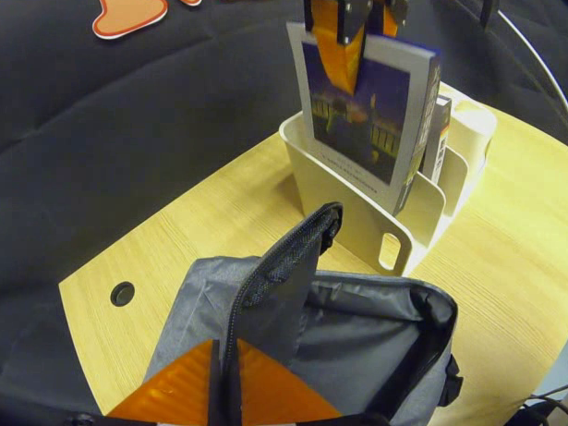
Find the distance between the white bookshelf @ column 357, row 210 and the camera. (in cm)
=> 38.0 centimeters
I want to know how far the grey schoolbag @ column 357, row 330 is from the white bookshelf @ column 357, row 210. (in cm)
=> 18.1 centimeters
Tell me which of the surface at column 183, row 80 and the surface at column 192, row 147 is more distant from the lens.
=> The surface at column 192, row 147
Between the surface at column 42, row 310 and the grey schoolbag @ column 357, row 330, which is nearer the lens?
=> The grey schoolbag @ column 357, row 330
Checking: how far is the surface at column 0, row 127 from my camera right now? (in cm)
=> 25.8 centimeters
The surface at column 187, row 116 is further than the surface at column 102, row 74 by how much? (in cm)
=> 16.5 centimeters
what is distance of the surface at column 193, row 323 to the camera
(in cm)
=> 38.4 centimeters
